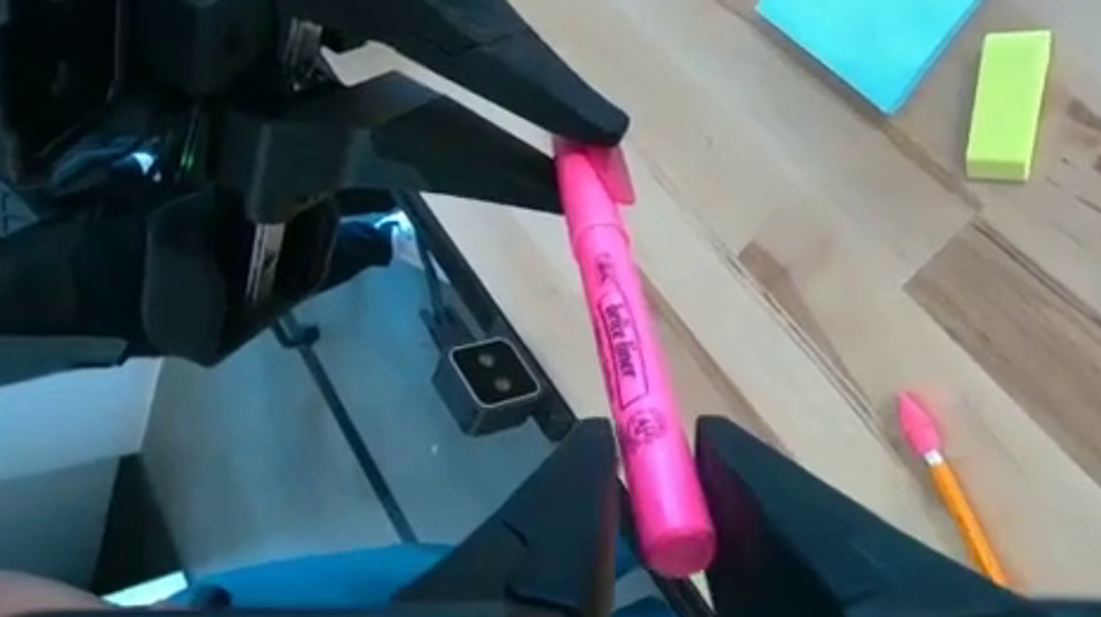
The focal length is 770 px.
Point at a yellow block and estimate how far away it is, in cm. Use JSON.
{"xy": [1007, 100], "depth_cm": 26.6}
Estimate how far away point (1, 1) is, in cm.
10.3
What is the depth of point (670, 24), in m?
0.360
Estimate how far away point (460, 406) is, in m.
0.416
